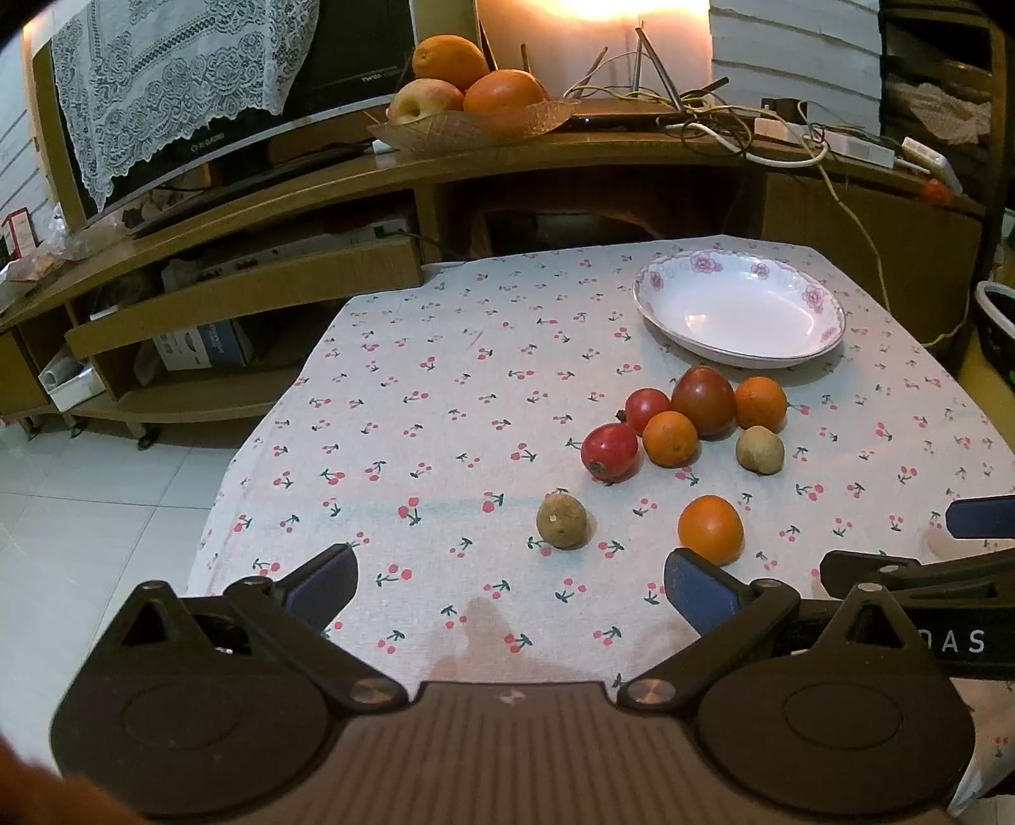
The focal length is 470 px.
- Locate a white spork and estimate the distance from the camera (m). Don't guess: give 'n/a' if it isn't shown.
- n/a
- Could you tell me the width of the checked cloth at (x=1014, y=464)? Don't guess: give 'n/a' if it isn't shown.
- n/a
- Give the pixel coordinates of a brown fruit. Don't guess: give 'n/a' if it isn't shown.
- (x=562, y=521)
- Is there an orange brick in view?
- Nope.
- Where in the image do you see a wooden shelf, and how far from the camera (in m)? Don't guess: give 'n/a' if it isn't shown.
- (x=260, y=212), 0.428 meters
